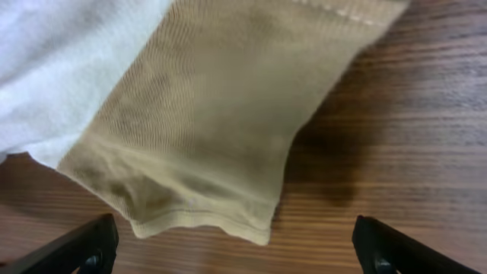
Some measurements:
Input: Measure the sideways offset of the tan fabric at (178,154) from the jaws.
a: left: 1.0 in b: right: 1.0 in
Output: a
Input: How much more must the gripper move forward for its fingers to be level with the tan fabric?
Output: 0.7 in.
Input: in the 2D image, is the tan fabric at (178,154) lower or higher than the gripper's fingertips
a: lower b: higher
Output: b
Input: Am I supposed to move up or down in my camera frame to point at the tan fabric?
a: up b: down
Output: a
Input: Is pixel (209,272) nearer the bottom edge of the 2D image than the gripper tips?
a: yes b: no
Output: a
